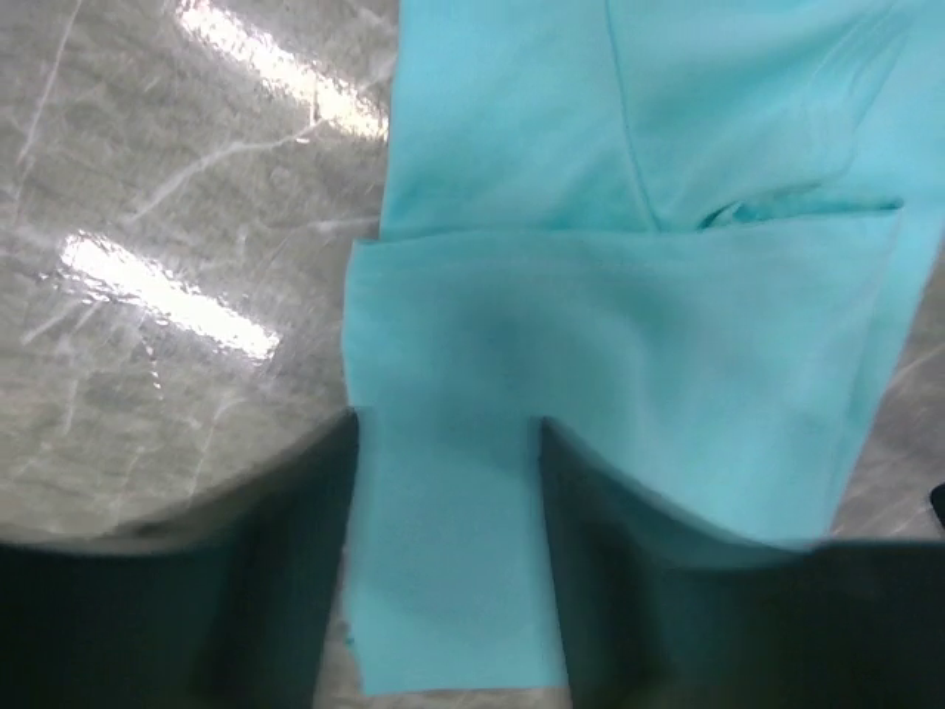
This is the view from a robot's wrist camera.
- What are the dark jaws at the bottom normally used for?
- Gripping and picking up objects
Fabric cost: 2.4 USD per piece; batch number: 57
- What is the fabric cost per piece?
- 2.4 USD per piece
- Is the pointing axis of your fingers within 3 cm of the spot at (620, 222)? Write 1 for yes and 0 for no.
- 0
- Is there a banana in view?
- No, there is no banana in view.
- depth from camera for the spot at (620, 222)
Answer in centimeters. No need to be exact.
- Depth: 20 cm.
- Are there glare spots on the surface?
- Yes, bright light reflections show on the glossy surface at the left.
